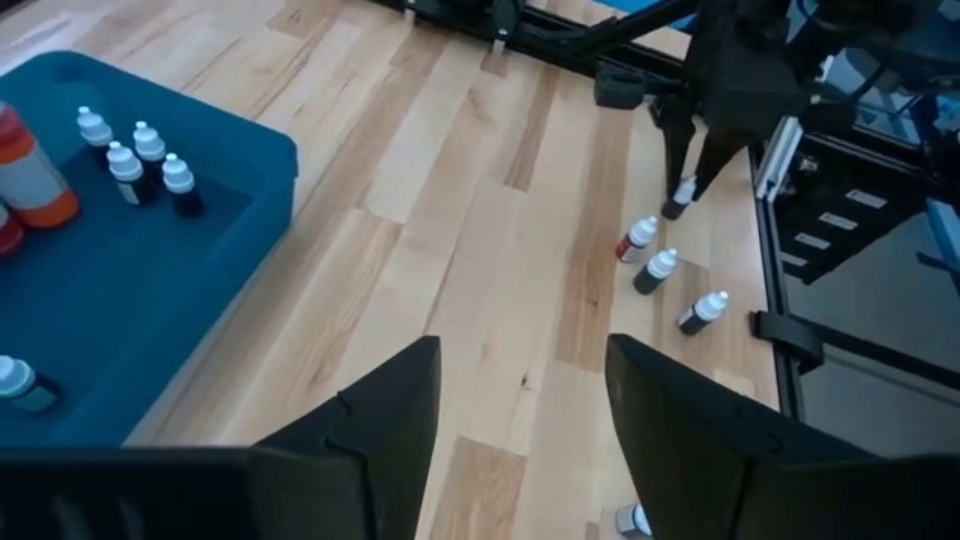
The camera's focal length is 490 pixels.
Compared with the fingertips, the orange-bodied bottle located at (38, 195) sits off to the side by 11.4 inches to the left.
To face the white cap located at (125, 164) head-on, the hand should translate 9.9 inches to the left and 0.6 inches up.
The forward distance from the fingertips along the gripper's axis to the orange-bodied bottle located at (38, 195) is 7.9 inches.
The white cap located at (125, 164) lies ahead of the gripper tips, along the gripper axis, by 9.0 inches.
